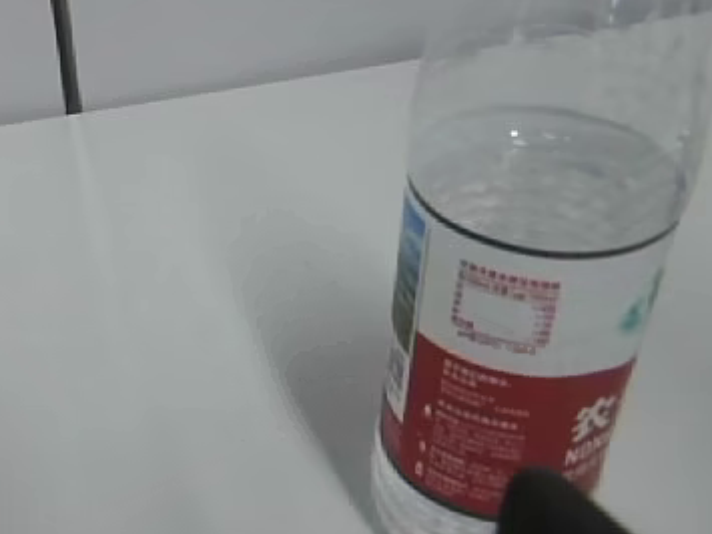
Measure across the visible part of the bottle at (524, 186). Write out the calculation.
Real size ~ 5.8 cm
Endpoints: (409, 173), (684, 204)
Size in pixels = sqrt((684 - 409)**2 + (204 - 173)**2) = 277 px
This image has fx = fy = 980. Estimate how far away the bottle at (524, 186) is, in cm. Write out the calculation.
Distance = focal length * real size / size in pixels = 980 * 5.8 / 277 = 20.5 cm
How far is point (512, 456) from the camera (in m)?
0.237
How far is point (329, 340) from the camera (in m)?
0.358
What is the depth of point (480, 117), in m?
0.207
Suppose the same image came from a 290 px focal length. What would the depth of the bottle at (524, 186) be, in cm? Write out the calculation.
Distance = focal length * real size / size in pixels = 290 * 5.8 / 277 = 6.1 cm
